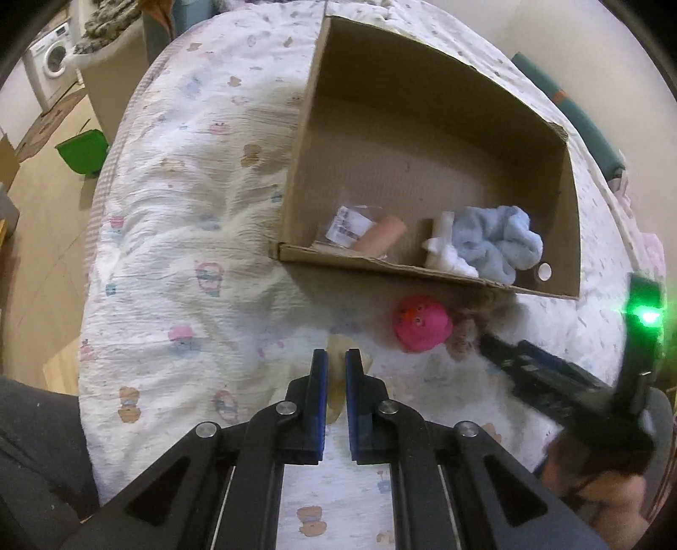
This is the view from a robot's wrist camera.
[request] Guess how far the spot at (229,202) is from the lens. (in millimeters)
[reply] 215 millimeters
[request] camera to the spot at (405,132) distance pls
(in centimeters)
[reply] 23.5 centimeters
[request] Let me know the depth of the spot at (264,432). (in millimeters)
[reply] 66 millimeters
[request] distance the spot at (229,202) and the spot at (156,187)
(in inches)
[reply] 2.9 inches
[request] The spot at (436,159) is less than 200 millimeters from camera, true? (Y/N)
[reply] N
